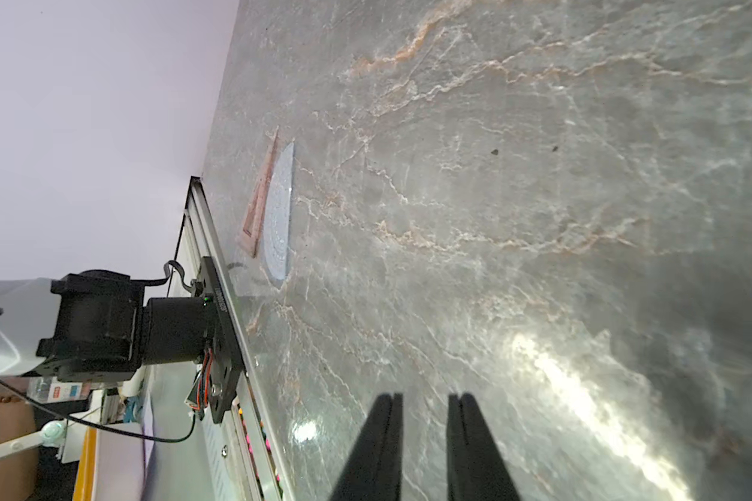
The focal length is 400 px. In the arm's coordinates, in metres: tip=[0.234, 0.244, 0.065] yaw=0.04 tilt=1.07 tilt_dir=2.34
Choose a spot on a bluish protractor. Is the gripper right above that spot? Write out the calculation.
Bluish protractor: pixel (278, 215)
Where the gripper would land: (557, 390)
Error right in the picture ≈ -0.256 m
Error up in the picture ≈ 0.090 m
Picture right, in the arm's axes = (cos(yaw), sin(yaw)) = (cos(0.04), sin(0.04)) = (0.999, 0.040)
Picture up, in the arm's axes = (-sin(yaw), cos(yaw)) = (-0.040, 0.999)
Move = error right × picture right + error up × picture up = -0.256 × (0.999, 0.040) + 0.090 × (-0.040, 0.999) = (-0.259, 0.080) m
Target = tip + move = (0.234, 0.244) + (-0.259, 0.080) = (-0.025, 0.324) m
Length of the move = √((-0.259)² + 0.080²) = 0.271 m
Lined up (within 0.02 m)? 0.271 ≥ 0.02, so no
